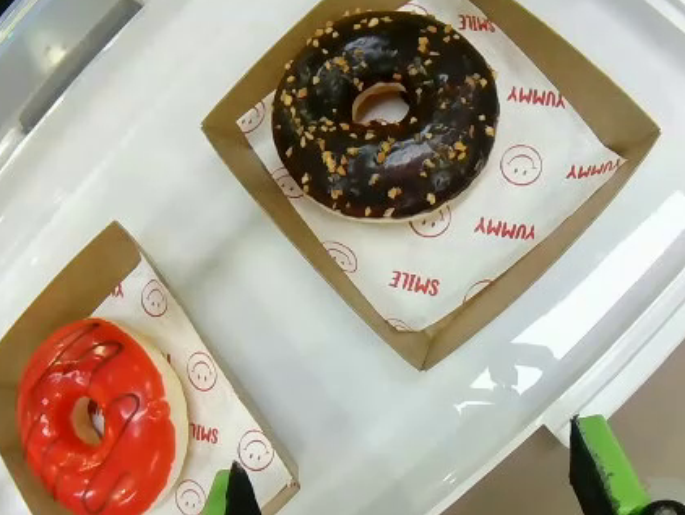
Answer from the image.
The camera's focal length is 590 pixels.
**Question:** what is distance between the spot at pixel (661, 23) and the spot at pixel (554, 203)
Report lengths in inches. A rough figure will do.
**Answer:** 4 inches

**Question:** Point to a nut-topped chocolate donut.
**Answer:** (385, 112)

**Question:** Locate a paper liner with one point.
**Answer:** (547, 176)

